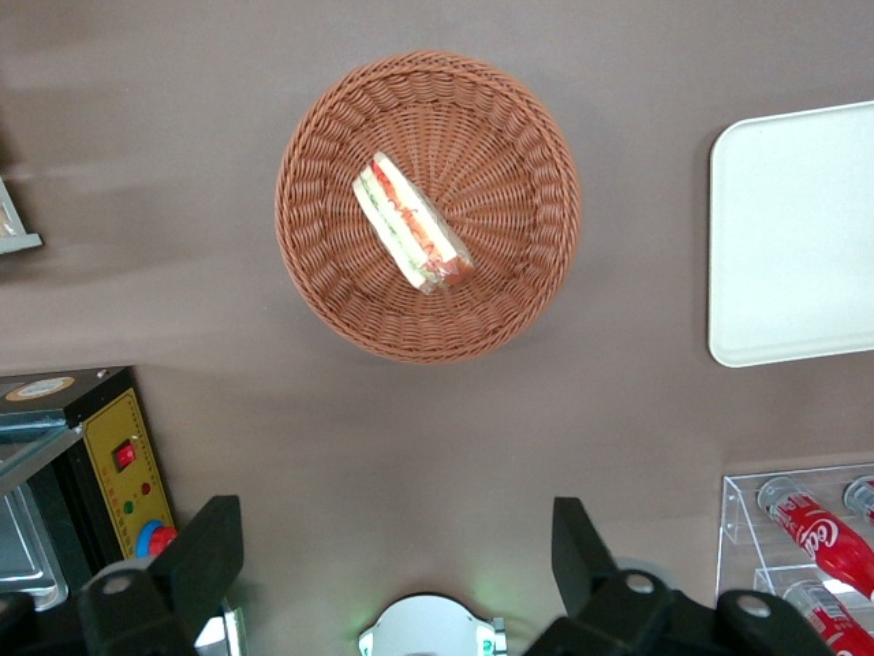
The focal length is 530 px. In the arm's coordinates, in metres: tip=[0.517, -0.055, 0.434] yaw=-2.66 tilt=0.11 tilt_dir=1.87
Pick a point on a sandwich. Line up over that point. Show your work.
Sandwich: at (429, 253)
Spot straight below the gripper: (434, 274)
Offset right in the image ≈ -0.002 m
Offset up in the image ≈ 0.038 m
Image right, in the arm's axes = (cos(yaw), sin(yaw)) = (cos(-2.66), sin(-2.66)) = (-0.886, -0.463)
Image up, in the arm's axes = (-sin(yaw), cos(yaw)) = (0.463, -0.886)
Move = offset right × image right + offset up × image up = -0.002 × (-0.886, -0.463) + 0.038 × (0.463, -0.886) = (0.019, -0.033) m
Target = tip + move = (0.517, -0.055) + (0.019, -0.033) = (0.536, -0.088) m
Distance to move = √(0.019² + (-0.033)²) = 0.038 m
Lined up before moving (within 0.02 m)? 0.038 ≥ 0.02, so no
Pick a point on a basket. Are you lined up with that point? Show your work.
Basket: at (459, 126)
Spot straight below the gripper: (434, 274)
Offset right in the image ≈ 0.026 m
Offset up in the image ≈ 0.150 m
Image right, in the arm's axes = (cos(yaw), sin(yaw)) = (cos(-2.66), sin(-2.66)) = (-0.886, -0.463)
Image up, in the arm's axes = (-sin(yaw), cos(yaw)) = (0.463, -0.886)
Move = offset right × image right + offset up × image up = 0.026 × (-0.886, -0.463) + 0.150 × (0.463, -0.886) = (0.046, -0.145) m
Target = tip + move = (0.517, -0.055) + (0.046, -0.145) = (0.563, -0.200) m
Distance to move = √(0.046² + (-0.145)²) = 0.152 m
Lined up (within 0.02 m)? 0.152 ≥ 0.02, so no
